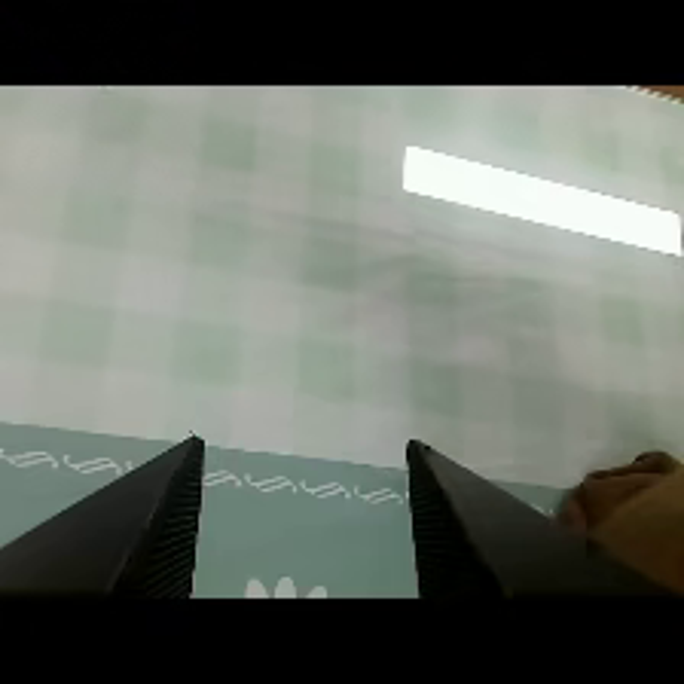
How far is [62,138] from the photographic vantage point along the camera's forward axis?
475mm

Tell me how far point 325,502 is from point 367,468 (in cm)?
3.6

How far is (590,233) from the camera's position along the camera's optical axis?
1.897 feet

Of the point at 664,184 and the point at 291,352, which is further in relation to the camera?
the point at 664,184

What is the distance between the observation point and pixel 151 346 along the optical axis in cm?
44.5

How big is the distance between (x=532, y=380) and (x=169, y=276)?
0.853 feet

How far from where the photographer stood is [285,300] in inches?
18.98

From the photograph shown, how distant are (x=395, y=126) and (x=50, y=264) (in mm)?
274

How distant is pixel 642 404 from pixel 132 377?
0.363m

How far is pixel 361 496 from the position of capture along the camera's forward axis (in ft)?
1.483

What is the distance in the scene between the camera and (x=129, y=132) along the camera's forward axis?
1.609 ft

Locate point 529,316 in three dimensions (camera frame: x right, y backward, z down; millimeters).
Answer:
(154, -535, -28)

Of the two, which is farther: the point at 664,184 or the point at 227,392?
the point at 664,184

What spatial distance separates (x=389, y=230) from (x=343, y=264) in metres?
0.047

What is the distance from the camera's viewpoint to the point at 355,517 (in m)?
0.446

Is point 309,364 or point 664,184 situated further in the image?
point 664,184

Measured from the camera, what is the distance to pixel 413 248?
0.525 metres

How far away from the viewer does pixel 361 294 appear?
1.643ft

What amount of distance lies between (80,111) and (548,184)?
35.4 centimetres

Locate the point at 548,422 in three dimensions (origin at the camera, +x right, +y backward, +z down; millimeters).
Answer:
(159, -509, 48)

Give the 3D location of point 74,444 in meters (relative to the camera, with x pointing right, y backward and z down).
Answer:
(-0.137, -0.413, 0.051)
